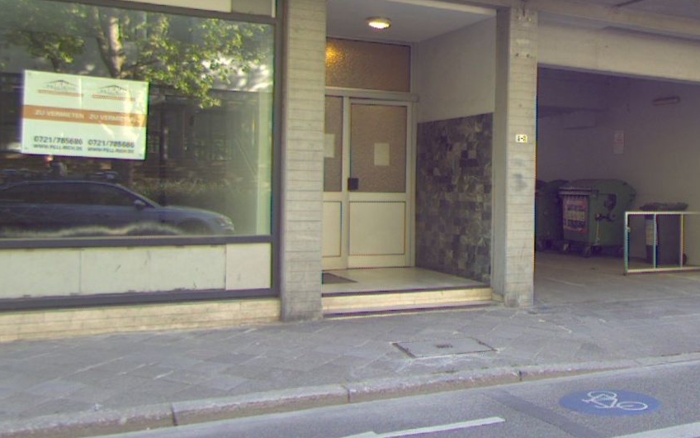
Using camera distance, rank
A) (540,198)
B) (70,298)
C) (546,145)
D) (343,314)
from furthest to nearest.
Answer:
(546,145), (540,198), (343,314), (70,298)

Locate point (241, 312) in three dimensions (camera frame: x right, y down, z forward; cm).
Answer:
(-102, 88, 843)

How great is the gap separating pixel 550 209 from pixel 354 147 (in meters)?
6.25

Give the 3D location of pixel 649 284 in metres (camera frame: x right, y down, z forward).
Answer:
(3.95, 0.85, 10.32)

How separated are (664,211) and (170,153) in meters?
8.93

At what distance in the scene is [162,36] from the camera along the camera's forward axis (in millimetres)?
9894

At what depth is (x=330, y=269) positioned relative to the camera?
11.1 m

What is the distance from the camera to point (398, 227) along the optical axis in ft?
38.1

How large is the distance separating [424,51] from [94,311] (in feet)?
18.0

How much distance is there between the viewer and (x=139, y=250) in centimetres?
812

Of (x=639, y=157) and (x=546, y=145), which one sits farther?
(x=546, y=145)

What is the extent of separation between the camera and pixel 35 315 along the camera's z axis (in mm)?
7881

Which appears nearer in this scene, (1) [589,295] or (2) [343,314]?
(2) [343,314]

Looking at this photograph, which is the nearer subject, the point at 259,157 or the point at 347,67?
the point at 259,157

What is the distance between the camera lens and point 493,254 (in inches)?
372

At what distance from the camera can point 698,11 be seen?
9.91 meters

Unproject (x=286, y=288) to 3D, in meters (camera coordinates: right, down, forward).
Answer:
(-0.61, 0.66, 8.49)

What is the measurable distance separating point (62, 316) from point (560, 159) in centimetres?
1203

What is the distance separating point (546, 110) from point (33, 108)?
12.4m

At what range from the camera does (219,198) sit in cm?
1078

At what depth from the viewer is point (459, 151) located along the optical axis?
10.3m

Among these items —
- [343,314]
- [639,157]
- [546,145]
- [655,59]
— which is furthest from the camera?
[546,145]

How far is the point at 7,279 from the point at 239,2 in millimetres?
3179
